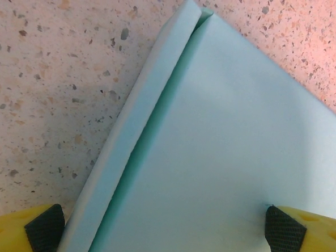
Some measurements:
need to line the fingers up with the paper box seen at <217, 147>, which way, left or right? Right
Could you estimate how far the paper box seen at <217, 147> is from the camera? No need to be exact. Approximately 9 centimeters
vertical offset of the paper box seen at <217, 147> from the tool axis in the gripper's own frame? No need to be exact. 3 centimeters up
